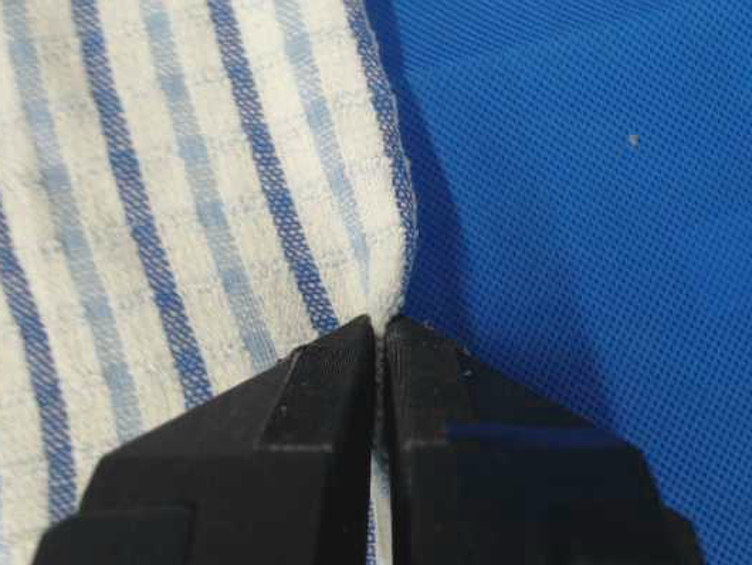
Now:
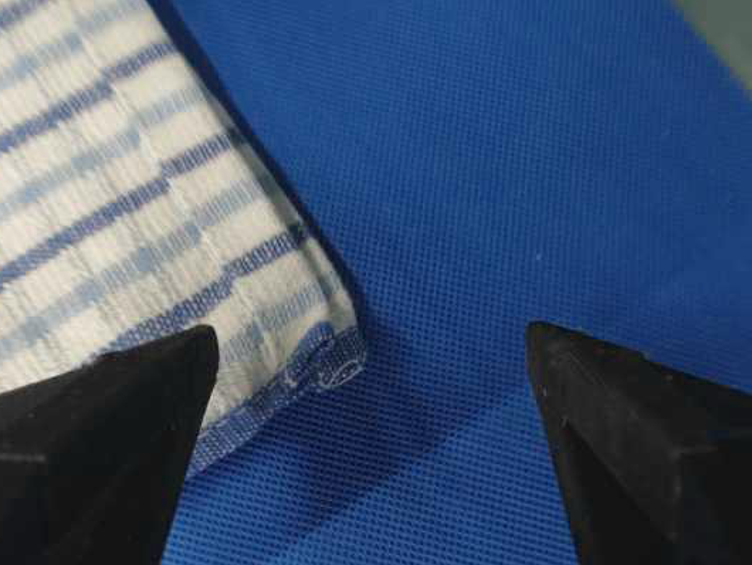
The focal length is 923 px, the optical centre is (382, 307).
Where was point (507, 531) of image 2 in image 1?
out of view
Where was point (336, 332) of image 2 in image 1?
out of view
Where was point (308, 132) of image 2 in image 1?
out of view
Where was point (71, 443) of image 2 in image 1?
on the gripper
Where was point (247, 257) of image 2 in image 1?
out of view
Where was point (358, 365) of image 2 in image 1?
out of view
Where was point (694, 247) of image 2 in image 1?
out of view
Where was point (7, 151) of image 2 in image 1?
out of view
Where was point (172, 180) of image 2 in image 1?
out of view
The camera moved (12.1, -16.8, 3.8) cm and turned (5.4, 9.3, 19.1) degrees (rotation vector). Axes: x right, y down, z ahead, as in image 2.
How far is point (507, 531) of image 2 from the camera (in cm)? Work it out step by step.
Same point in image 1: out of view, so can't triangulate
Depth ≈ 18.6 cm
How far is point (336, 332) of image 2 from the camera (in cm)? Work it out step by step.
Same point in image 1: out of view, so can't triangulate
Depth ≈ 19.2 cm
